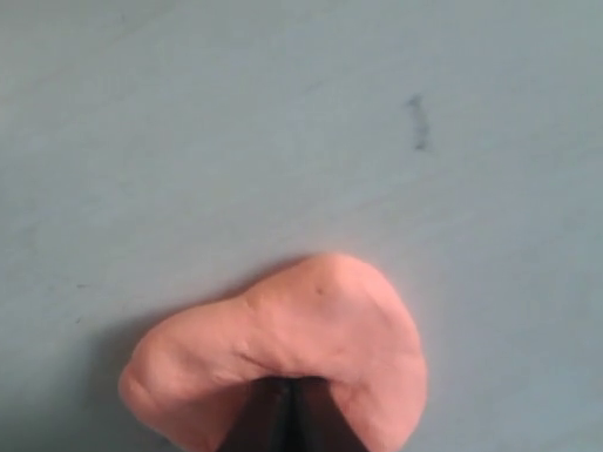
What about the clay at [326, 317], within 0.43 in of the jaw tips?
no
